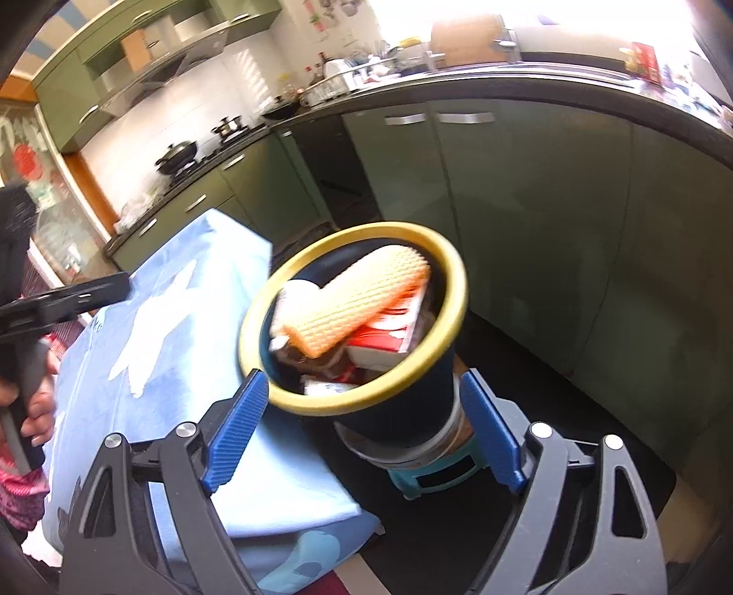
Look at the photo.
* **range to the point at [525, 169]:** 38.5cm
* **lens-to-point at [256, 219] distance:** 159.6cm
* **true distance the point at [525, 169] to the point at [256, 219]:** 155.3cm
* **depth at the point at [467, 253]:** 71.7cm
